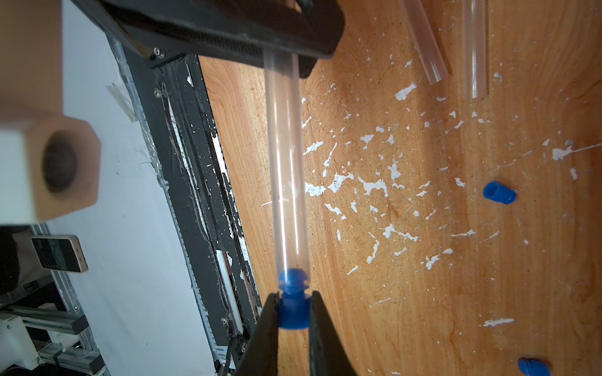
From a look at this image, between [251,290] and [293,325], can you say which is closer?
[293,325]

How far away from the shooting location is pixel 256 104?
0.262m

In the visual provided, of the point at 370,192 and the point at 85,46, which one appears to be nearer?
the point at 370,192

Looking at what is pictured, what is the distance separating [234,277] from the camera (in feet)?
1.107

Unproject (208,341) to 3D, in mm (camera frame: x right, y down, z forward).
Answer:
(-159, 271, 388)

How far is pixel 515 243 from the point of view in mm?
212

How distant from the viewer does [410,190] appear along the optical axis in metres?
0.230

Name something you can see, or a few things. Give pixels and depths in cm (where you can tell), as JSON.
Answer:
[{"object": "slim clear colourless test tube", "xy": [286, 169]}, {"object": "small bright blue plug-shaped stopper", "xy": [295, 312], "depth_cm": 8.1}]

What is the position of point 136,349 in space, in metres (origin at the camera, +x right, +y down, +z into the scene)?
(-0.351, 0.345, 0.468)

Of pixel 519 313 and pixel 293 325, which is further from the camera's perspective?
pixel 519 313

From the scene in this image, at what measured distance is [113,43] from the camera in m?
0.306

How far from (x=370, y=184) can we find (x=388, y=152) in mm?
38

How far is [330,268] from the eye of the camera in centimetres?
28.0

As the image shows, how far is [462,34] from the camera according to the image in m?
0.189

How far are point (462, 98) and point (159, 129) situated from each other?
1.244 ft

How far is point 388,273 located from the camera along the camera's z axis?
257 mm

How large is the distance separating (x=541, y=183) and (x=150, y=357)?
0.701 metres

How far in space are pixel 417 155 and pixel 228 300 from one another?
13.49 inches
